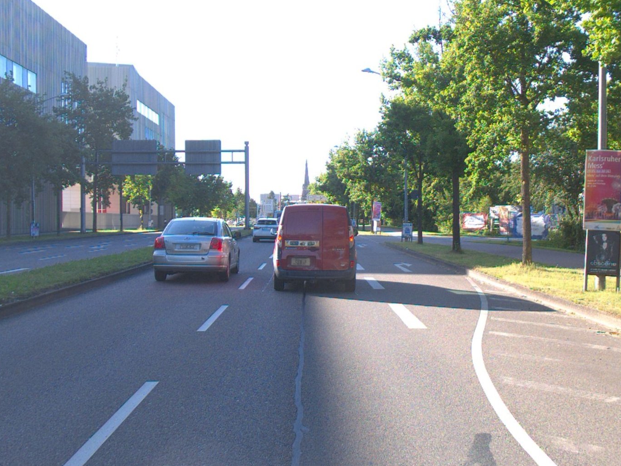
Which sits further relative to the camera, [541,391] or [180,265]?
[180,265]

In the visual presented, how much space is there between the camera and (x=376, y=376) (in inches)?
283

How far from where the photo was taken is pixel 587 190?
15.1 metres

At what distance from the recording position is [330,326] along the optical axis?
10447 mm

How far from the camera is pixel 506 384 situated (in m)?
6.90

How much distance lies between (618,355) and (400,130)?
943 inches

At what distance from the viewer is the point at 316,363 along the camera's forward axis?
306 inches

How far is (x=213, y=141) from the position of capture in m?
67.2

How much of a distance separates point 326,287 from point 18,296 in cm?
664

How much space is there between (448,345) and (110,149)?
6628 cm

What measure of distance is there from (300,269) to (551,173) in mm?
26927

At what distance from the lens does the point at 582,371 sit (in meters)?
7.42

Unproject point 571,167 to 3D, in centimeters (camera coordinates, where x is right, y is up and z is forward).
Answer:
(1344, 319, 3743)

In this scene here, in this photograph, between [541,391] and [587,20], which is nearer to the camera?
[541,391]

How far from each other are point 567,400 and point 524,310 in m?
6.27

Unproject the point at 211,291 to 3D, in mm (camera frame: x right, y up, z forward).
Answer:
(-2028, -1138, 15239)

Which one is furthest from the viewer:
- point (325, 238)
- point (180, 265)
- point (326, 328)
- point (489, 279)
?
point (489, 279)

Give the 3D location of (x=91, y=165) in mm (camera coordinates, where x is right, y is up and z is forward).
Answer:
(-20517, 6008, 69843)

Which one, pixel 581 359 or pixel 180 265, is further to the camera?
pixel 180 265

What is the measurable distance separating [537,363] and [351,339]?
2.39 meters

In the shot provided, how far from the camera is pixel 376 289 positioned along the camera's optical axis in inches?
621

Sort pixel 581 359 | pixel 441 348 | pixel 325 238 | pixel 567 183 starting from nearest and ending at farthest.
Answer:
pixel 581 359 → pixel 441 348 → pixel 325 238 → pixel 567 183

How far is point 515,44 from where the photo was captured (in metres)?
18.5
